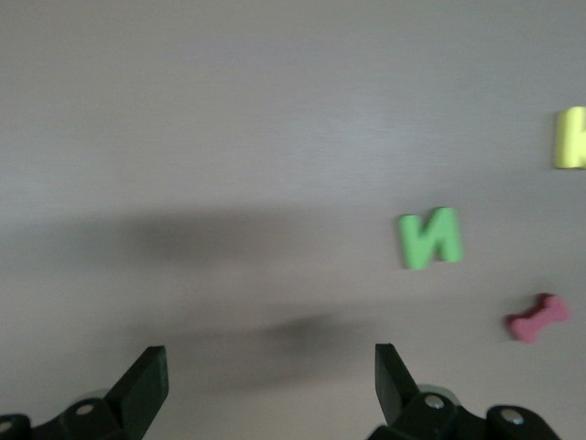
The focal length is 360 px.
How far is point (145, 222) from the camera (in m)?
0.196
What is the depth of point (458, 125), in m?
0.199
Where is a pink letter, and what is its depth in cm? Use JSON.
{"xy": [538, 320], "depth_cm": 20.4}
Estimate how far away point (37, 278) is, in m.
0.196
